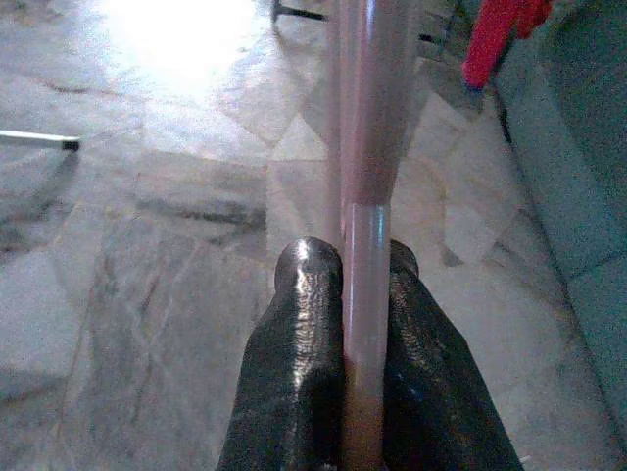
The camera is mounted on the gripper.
> is the point at 484,226 behind the point at 259,219 depth-wise
Answer yes or no.
yes
> Estimate the extra distance from the camera to the point at 120,49 compared with the point at 70,122. In centimetres, please. A rough figure will do.
approximately 14 centimeters
> What's the camera's distance to the point at 62,448? In centimetres, please. A rough figure will do.
approximately 57 centimeters
> Which is farther away in this picture, the point at 79,319 or the point at 269,18?
the point at 269,18
> If you stretched a string from the point at 269,18 straight to the point at 120,49, how long would it be? In centimetres, please. A rough figure will do.
approximately 45 centimeters
